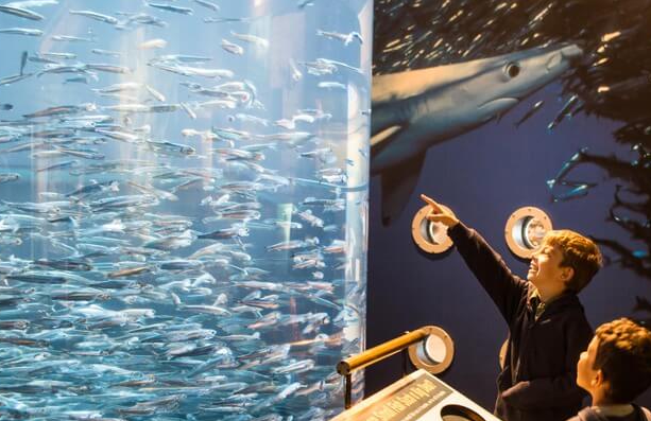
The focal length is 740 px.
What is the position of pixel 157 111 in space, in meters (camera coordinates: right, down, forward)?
(-0.46, -0.27, 2.13)

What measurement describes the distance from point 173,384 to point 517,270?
342 centimetres

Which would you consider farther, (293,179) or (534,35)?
(534,35)

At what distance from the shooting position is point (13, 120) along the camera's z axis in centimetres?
209

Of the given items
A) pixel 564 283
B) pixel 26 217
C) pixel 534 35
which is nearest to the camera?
pixel 26 217

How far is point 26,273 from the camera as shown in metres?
2.08

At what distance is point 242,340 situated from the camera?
2235 mm

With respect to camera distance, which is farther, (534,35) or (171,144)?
(534,35)

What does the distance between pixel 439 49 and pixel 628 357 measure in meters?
3.96

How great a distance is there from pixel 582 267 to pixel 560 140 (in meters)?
2.44

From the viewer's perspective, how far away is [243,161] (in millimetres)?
2214

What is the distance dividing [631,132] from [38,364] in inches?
149

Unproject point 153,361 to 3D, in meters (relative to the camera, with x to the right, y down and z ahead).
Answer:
(-0.49, 0.43, 2.13)

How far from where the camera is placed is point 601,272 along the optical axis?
4.66 meters

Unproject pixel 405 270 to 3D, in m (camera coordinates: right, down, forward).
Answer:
(0.63, 0.48, 5.86)

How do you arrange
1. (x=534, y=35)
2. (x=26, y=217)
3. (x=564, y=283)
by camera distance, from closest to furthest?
1. (x=26, y=217)
2. (x=564, y=283)
3. (x=534, y=35)

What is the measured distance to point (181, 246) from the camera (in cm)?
214

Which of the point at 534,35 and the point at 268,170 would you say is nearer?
the point at 268,170

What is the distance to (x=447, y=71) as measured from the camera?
224 inches

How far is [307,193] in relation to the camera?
7.69ft

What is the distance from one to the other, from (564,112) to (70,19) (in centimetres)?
361

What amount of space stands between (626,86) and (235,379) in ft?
11.4

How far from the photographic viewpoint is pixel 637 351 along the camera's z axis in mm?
2123
